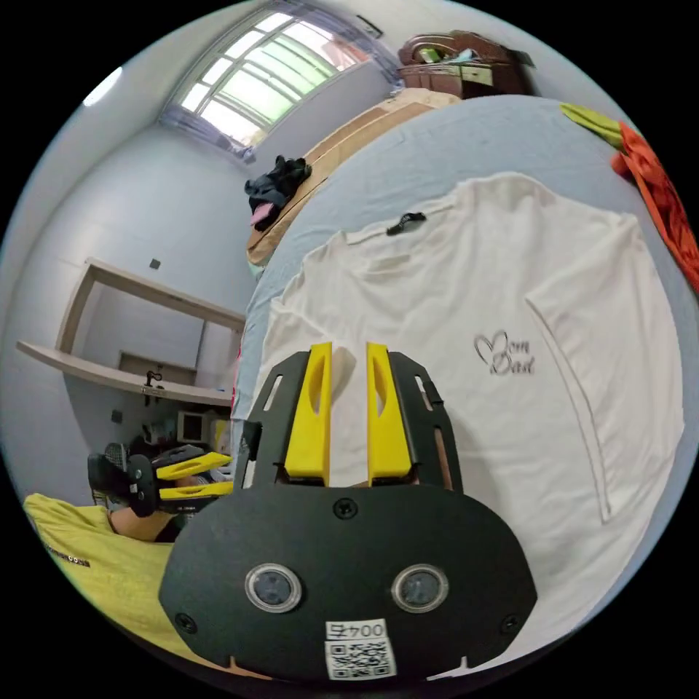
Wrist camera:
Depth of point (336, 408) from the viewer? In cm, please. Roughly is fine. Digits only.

28

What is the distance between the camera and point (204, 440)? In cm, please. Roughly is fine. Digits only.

150

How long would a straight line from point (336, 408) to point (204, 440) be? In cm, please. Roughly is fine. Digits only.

194

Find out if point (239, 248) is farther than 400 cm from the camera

no

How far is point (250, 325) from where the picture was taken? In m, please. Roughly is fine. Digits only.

0.55

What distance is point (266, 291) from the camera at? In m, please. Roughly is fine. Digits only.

0.53

